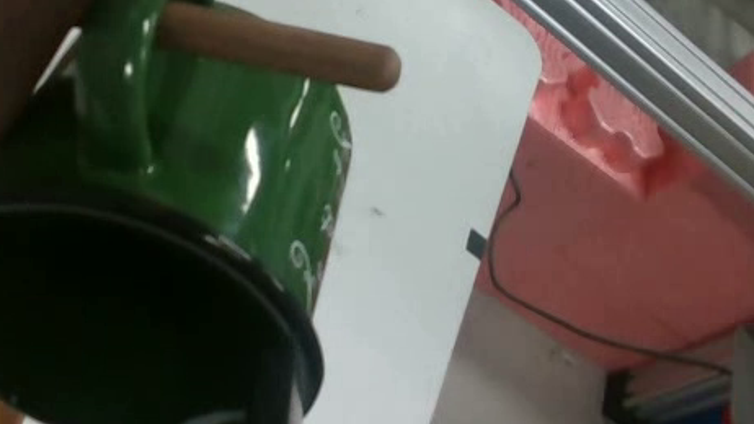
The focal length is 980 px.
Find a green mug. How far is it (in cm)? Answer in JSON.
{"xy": [134, 251], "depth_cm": 25.6}
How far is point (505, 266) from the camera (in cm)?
134.8
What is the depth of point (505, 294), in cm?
137.2
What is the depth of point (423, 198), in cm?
61.5
